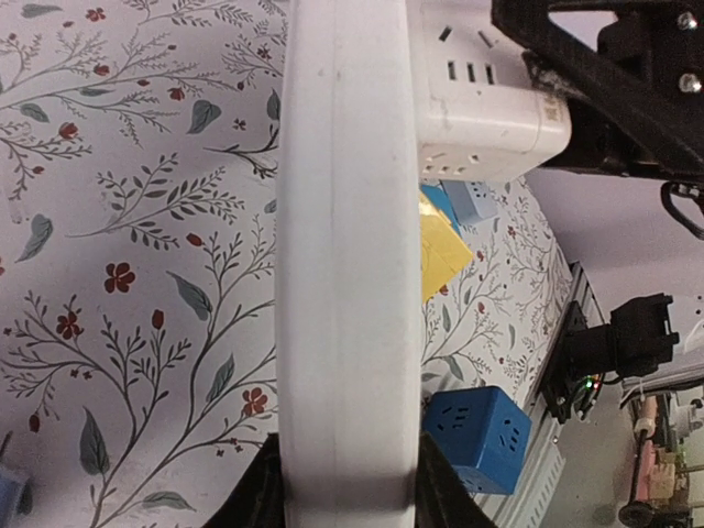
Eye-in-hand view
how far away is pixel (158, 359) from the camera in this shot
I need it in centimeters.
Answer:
Approximately 16.5 centimeters.
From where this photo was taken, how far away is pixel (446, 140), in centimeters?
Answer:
Approximately 9.6 centimeters.
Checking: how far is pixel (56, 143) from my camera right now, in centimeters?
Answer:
Approximately 15.8 centimeters.
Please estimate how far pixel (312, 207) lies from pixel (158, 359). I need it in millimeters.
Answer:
Approximately 140 millimeters.
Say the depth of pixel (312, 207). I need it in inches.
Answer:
Approximately 2.9 inches.
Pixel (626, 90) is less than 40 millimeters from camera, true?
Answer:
No.
